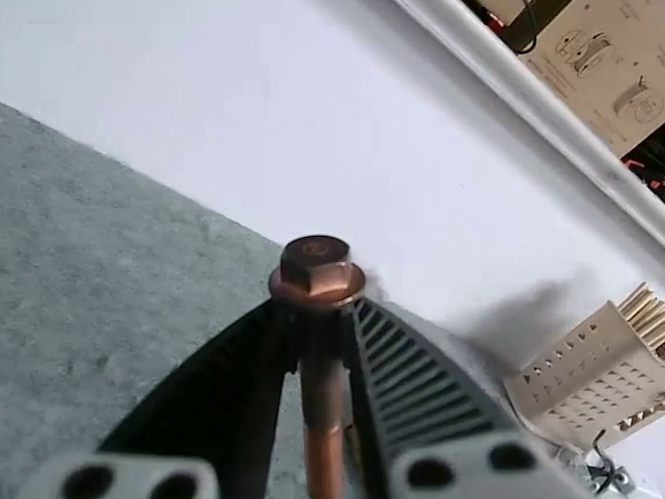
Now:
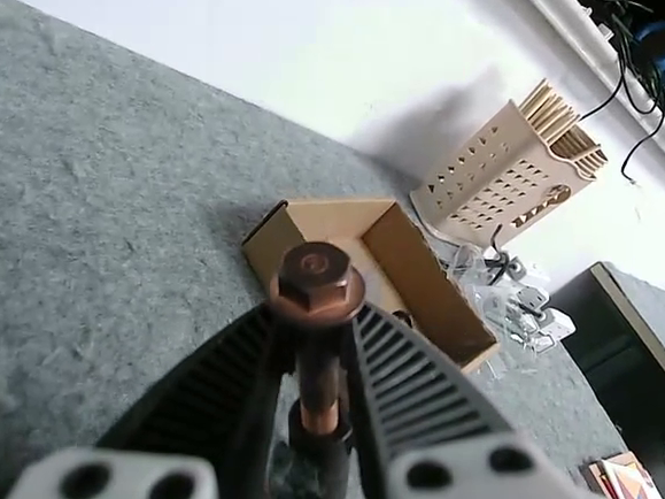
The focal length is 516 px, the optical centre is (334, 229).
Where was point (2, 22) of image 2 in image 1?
[173, 213]
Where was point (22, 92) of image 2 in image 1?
[182, 272]
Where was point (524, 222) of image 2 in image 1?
[629, 426]
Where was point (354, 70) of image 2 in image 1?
[453, 261]
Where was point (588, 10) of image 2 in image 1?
out of view
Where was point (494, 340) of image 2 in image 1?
out of view
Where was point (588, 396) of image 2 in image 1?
out of view
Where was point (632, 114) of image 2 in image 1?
out of view
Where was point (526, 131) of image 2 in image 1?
[627, 333]
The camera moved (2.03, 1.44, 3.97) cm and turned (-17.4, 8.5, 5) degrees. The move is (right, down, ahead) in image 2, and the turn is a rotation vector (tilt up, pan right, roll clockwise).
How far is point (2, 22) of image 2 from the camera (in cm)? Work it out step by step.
Match in image 1: (173, 213)
Lens distortion: small
Corrected for the turn = (173, 213) rotated by (17.4, -8.5, -5) degrees = (64, 63)
Shift in x = 64 - 2 = 62 px
Pixels from centre = 64 - 334 = -270 px
Depth = (focal length * move right - pixels from centre * move ahead) / shift = (516 * 2.03 - (-270) * 3.97) / 62 = (1047.48 - (-1071.9)) / 62 = 2119.38 / 62 = 34.2 cm
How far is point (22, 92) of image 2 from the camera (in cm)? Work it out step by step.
Match in image 1: (182, 272)
Lens distortion: small
Corrected for the turn = (182, 272) rotated by (17.4, -8.5, -5) degrees = (88, 129)
Shift in x = 88 - 22 = 66 px
Pixels from centre = 88 - 334 = -246 px
Depth = (focal length * move right - pixels from centre * move ahead) / shift = (516 * 2.03 - (-246) * 3.97) / 66 = (1047.48 - (-976.62)) / 66 = 2024.1 / 66 = 30.7 cm
